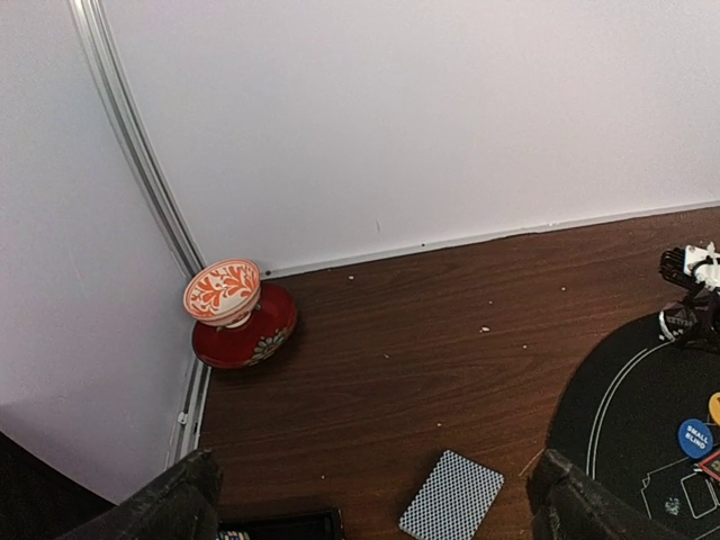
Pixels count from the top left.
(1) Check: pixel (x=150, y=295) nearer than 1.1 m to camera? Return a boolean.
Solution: True
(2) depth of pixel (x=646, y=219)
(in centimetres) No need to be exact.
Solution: Around 57 cm.
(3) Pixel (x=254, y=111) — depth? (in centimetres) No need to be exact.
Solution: Around 46 cm.
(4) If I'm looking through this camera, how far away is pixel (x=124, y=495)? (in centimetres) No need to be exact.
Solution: Around 31 cm.
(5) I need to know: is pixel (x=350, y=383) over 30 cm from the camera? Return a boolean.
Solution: True
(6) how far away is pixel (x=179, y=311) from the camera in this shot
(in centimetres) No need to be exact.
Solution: Around 54 cm.
